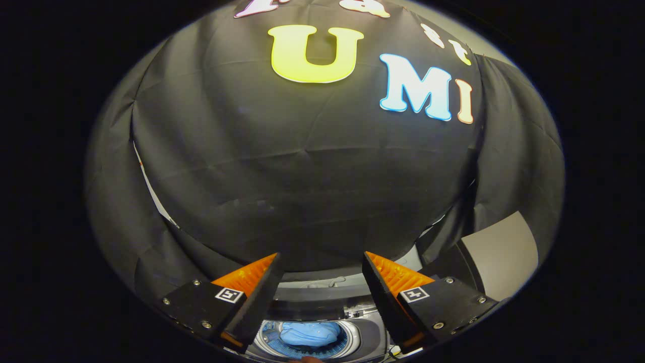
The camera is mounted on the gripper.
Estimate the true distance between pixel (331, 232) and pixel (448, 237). 0.934 m.
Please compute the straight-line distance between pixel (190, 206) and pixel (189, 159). 0.196 m.
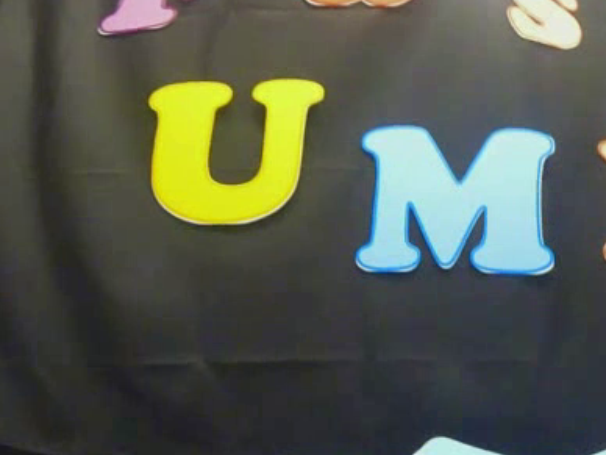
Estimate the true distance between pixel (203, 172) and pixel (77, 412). 0.539 m.
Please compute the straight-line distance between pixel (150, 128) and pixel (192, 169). 0.133 m.
